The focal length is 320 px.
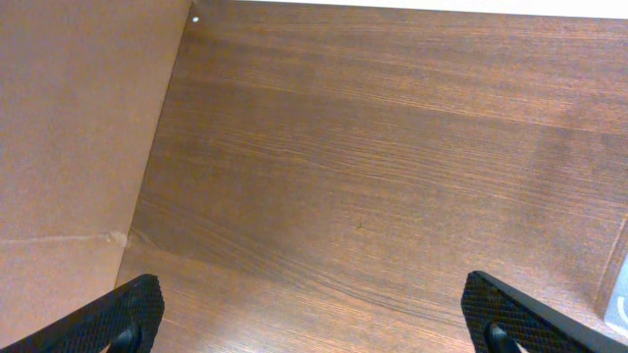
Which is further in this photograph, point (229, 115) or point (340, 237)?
point (229, 115)

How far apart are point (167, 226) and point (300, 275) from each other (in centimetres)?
22.9

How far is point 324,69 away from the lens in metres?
0.47

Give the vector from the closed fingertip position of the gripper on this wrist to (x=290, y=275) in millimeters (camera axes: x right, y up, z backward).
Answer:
(-32, -101, -345)

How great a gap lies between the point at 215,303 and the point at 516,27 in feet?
1.84

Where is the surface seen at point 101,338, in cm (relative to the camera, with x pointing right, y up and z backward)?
(-4.7, -3.5, -6.9)

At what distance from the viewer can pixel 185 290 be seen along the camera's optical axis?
18.74 inches

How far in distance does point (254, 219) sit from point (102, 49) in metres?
0.31

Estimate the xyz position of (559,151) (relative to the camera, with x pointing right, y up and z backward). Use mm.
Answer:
(297, 32, -382)

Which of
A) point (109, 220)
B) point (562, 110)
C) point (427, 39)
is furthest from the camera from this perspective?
point (109, 220)

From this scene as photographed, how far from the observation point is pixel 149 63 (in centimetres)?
49.4

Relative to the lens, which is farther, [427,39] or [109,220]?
[109,220]

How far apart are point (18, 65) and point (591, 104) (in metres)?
0.65

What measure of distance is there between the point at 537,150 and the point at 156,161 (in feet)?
1.80

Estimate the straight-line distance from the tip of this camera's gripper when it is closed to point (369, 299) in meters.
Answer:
0.35

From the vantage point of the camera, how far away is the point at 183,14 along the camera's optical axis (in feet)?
1.78

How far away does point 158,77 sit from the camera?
0.52m

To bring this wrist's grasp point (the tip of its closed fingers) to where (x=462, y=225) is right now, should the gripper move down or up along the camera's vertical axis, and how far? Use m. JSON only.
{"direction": "down", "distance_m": 0.026}

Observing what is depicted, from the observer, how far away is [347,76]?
0.46 m

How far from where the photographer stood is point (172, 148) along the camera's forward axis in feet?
1.69

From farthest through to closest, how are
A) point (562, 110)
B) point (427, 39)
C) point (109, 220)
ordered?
point (109, 220), point (427, 39), point (562, 110)

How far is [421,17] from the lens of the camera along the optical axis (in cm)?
44.7

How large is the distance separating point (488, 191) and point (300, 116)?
0.887 feet

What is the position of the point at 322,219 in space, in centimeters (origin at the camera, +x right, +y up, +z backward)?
(1.0, -5.7, -44.0)

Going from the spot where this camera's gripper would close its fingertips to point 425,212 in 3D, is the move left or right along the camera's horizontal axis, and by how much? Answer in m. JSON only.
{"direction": "right", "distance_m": 0.143}

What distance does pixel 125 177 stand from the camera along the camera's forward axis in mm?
489

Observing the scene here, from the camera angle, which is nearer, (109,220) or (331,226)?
(331,226)
